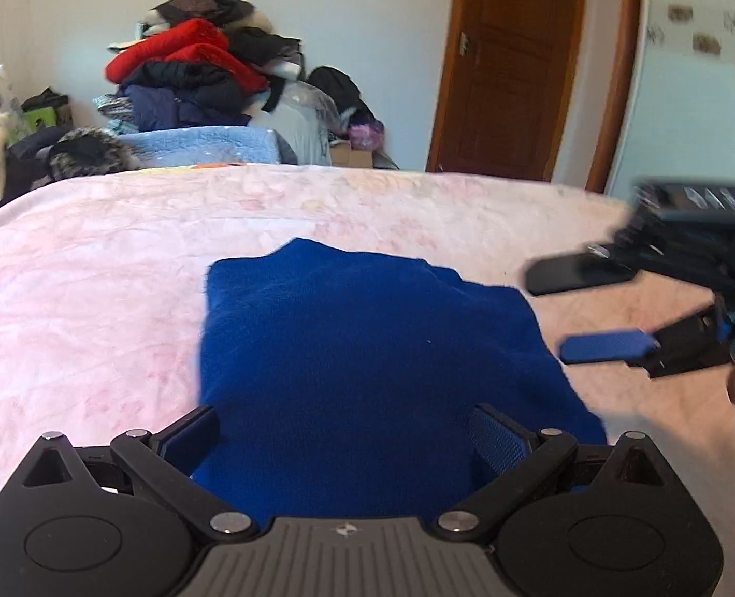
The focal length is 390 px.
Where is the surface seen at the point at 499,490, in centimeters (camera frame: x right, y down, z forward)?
(2.7, 3.8, 6.8)

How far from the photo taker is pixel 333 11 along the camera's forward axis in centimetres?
161.6

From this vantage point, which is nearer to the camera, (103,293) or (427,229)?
(103,293)

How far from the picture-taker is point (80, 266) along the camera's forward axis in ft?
0.88

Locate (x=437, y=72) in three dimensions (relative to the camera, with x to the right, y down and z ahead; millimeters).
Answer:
(397, -1247, 1867)

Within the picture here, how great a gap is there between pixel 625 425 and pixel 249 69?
1.74 metres

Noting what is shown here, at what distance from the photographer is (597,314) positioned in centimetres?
31.5

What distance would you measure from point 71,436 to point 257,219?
273 mm

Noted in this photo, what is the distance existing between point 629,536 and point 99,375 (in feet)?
0.82

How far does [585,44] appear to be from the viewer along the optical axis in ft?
5.51

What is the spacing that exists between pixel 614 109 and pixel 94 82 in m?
2.69

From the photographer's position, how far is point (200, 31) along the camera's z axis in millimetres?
1178

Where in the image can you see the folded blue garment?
[361,344]

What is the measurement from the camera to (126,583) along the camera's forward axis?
36mm

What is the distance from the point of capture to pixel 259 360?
0.627 feet

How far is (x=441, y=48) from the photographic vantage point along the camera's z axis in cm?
178.8

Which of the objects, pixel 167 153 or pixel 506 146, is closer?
pixel 167 153

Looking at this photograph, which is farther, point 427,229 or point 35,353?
point 427,229
